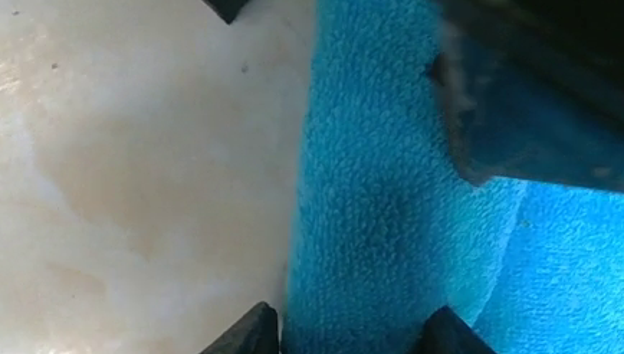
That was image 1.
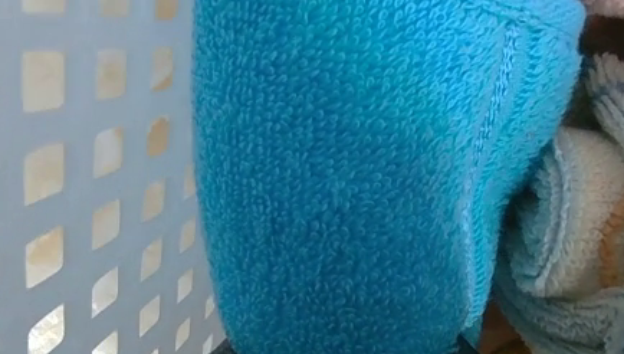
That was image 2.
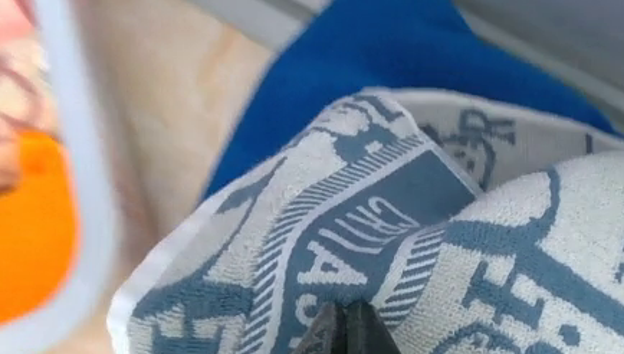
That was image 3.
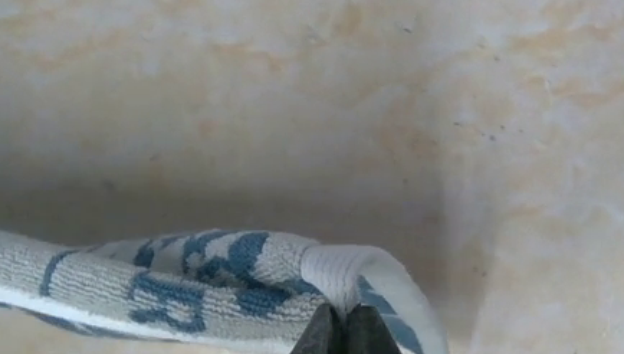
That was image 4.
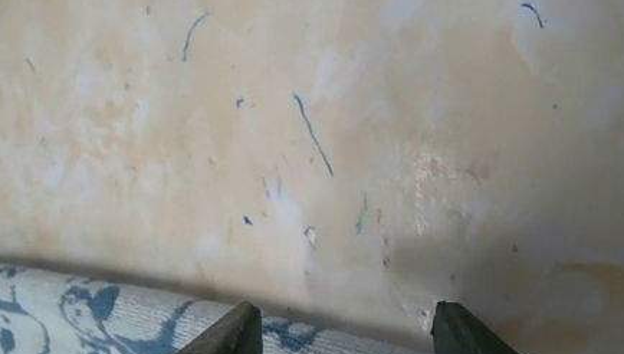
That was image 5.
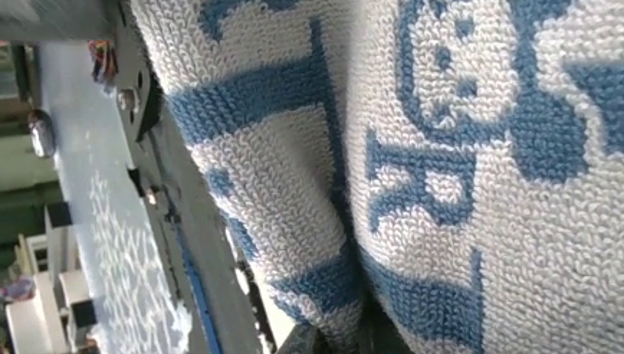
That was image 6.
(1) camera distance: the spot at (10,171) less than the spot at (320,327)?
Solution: No.
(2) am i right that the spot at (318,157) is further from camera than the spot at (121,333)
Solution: No.
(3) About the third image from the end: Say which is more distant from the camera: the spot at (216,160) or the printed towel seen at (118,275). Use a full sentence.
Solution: Ranking the spot at (216,160) and the printed towel seen at (118,275) by depth, the farther comes out as the spot at (216,160).
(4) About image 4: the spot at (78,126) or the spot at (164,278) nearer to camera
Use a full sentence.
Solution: Of the spot at (78,126) and the spot at (164,278), nearest the camera position is the spot at (164,278).
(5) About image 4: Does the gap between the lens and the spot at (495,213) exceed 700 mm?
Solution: No.
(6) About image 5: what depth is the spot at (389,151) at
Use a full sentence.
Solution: Relative to the camera, the spot at (389,151) sits at a depth of 153 mm.
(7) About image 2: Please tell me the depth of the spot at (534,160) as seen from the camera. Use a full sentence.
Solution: The spot at (534,160) appears at a camera distance of 113 mm.
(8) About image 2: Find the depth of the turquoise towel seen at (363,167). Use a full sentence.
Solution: As far as I can tell, the turquoise towel seen at (363,167) is 87 mm from the camera.
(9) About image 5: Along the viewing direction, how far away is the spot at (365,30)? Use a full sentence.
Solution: The camera is separated from the spot at (365,30) by 153 mm.
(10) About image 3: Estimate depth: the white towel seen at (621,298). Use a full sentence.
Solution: The white towel seen at (621,298) has a depth from the camera of 163 mm.
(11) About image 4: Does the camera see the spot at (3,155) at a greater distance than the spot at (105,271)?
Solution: Yes.
